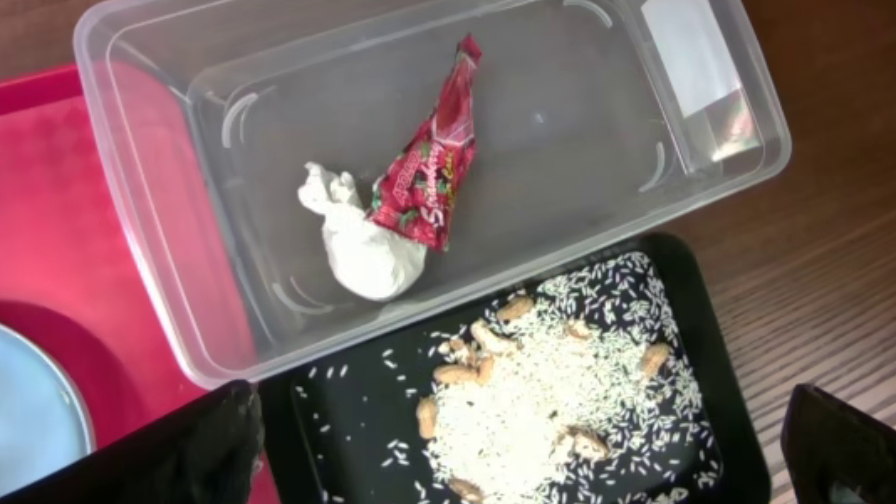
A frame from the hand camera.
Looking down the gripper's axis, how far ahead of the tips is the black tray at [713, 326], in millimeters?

Roughly 204 mm ahead of the tips.

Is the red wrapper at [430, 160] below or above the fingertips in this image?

The red wrapper at [430, 160] appears above the fingertips in the image.

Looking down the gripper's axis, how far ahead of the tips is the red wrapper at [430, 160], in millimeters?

Roughly 239 mm ahead of the tips.

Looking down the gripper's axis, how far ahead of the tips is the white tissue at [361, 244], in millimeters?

Roughly 195 mm ahead of the tips.

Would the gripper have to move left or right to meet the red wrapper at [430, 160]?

The red wrapper at [430, 160]? left.

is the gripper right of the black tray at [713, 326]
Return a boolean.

false

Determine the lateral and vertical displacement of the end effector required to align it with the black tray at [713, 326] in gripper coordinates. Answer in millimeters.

Go 116 mm right and 135 mm down.

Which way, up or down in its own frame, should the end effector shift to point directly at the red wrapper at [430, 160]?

It's down in the gripper's frame.

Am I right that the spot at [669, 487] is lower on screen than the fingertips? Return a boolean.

True.

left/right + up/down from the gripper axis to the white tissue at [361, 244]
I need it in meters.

Shift 0.091 m left and 0.074 m down.

